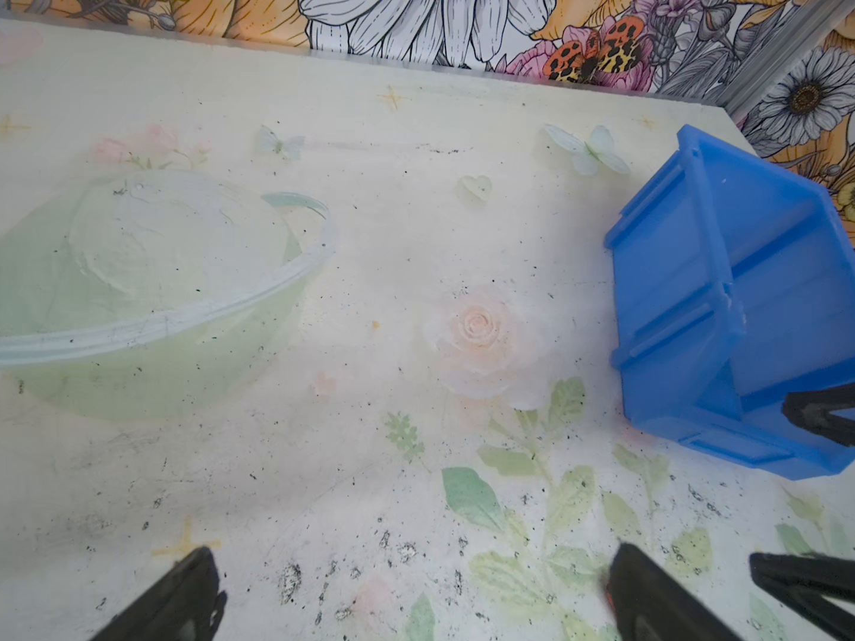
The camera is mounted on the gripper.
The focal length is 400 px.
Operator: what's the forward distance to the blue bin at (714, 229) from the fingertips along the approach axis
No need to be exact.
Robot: 9 inches.
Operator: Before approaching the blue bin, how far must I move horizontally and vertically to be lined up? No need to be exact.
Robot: Right 9 inches and up 1 inch.
